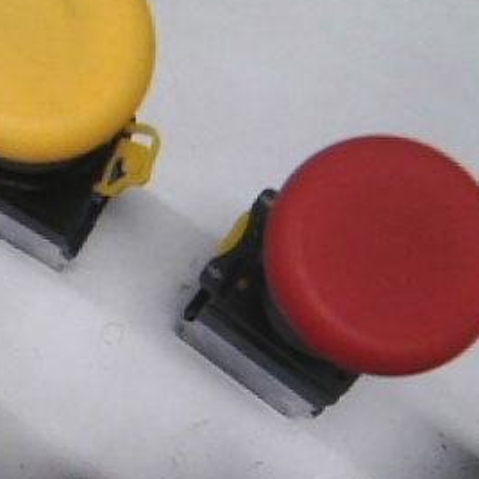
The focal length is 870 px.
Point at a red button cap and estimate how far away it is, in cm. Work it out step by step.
Position in the image: (383, 233)
Opposite edges: (384, 136), (384, 374)
Apparent size = 374 − 136 = 238 px
Physical size ≈ 3.8 cm
Depth = focal length × physical size / apparent size = 870 × 3.8 / 238 = 13.9 cm
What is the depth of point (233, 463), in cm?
20.2
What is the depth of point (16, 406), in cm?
19.7
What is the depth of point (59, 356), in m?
0.200
